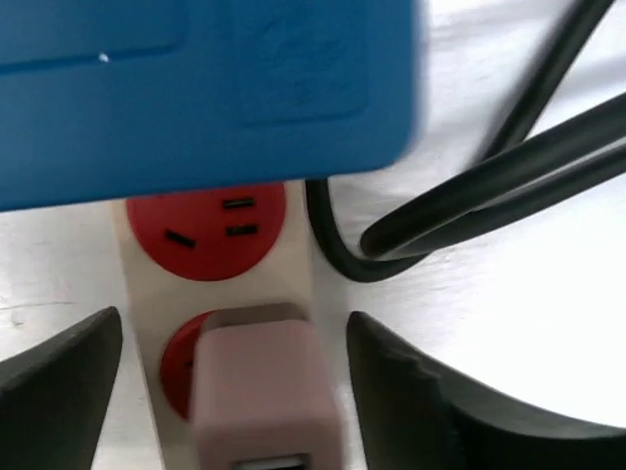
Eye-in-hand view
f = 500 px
Operator: Quick one: lateral offset from the jaws to the brown adapter at [266, 415] in millimetres? No need to be exact.
Robot: right 9
Operator: How far does the brown adapter at [266, 415] lie from the point of view of this shot in millimetres? No need to be exact. Leave out the unit.
Robot: 80
